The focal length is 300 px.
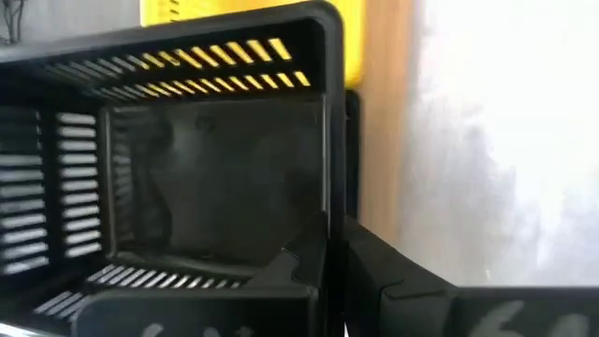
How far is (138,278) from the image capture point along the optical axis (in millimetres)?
189

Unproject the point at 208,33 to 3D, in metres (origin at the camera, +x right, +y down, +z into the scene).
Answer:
(-0.032, -0.047, 0.103)

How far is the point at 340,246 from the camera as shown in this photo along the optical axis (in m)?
0.09

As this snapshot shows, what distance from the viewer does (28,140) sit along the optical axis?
175 mm

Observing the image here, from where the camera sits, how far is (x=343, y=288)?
86 millimetres

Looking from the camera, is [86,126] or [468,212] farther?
[468,212]

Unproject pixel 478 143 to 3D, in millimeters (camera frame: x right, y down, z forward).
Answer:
(152, -24, 258)

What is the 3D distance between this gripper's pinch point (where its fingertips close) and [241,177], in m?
0.09

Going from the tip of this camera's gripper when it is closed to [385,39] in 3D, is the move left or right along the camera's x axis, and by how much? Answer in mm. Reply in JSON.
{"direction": "right", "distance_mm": 56}

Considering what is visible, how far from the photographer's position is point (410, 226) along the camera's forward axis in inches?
11.33

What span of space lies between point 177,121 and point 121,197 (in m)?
0.07

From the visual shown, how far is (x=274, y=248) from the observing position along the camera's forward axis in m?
0.18

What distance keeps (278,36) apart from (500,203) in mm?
244

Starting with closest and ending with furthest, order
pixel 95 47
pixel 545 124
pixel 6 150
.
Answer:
pixel 95 47 < pixel 6 150 < pixel 545 124

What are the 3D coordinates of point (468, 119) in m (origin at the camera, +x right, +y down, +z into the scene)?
(0.144, -0.045, 0.260)

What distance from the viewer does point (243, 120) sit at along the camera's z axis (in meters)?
0.18

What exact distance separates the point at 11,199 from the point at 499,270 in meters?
0.35

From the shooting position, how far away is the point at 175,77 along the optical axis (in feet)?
0.49

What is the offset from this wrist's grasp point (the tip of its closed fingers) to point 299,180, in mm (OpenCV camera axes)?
(-12, -14, 63)

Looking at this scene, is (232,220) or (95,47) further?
(232,220)

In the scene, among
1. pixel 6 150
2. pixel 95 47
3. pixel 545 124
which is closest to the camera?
pixel 95 47

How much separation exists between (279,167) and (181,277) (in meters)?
0.09

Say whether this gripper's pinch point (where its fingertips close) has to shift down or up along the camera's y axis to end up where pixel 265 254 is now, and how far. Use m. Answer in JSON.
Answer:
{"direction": "down", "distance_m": 0.030}

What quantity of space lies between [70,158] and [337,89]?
0.639ft

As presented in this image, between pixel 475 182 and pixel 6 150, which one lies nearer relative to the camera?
pixel 6 150

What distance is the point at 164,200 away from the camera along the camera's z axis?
7.91 inches

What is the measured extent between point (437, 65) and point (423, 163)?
0.09 meters
